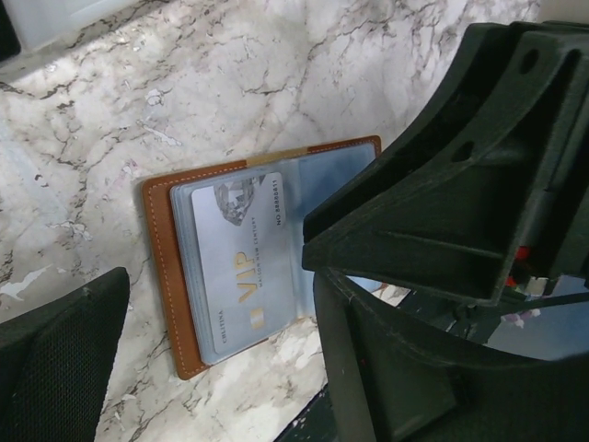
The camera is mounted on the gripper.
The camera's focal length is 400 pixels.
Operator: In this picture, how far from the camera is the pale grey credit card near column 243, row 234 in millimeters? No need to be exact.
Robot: 203 millimetres
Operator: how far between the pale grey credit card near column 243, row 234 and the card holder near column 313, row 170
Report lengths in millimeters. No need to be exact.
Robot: 57 millimetres
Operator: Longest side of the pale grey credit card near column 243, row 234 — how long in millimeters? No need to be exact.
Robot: 88 millimetres
